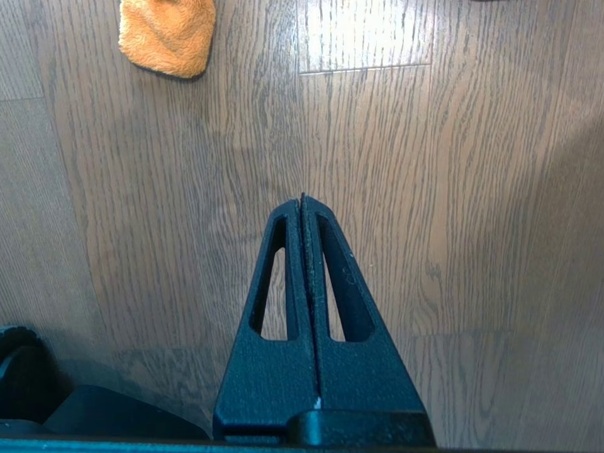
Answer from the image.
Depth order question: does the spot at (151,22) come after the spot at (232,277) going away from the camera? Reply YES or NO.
NO.
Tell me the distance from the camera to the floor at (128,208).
About 415 millimeters.
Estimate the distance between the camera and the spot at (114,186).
About 406 millimeters.
